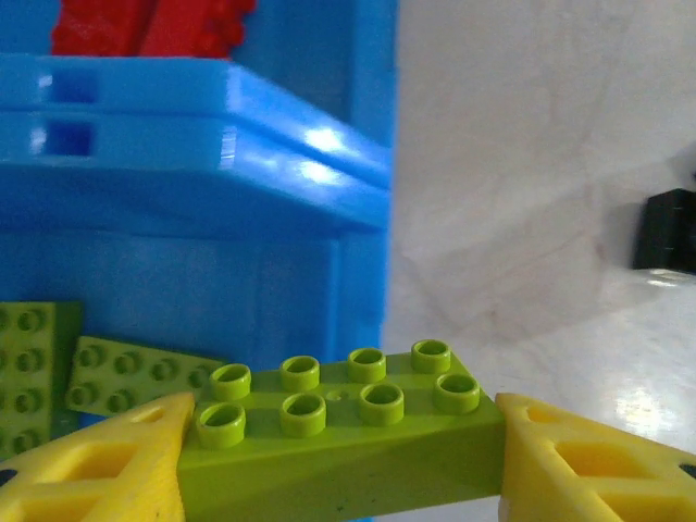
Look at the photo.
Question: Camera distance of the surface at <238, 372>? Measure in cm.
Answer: 9.2 centimetres

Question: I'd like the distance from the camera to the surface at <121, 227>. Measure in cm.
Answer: 17.4 centimetres

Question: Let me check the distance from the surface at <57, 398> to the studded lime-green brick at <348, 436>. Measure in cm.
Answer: 15.6 centimetres

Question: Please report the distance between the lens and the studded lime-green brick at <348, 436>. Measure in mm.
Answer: 74 millimetres

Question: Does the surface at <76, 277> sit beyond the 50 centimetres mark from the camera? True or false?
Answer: false

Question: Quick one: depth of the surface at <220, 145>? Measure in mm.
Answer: 81 millimetres

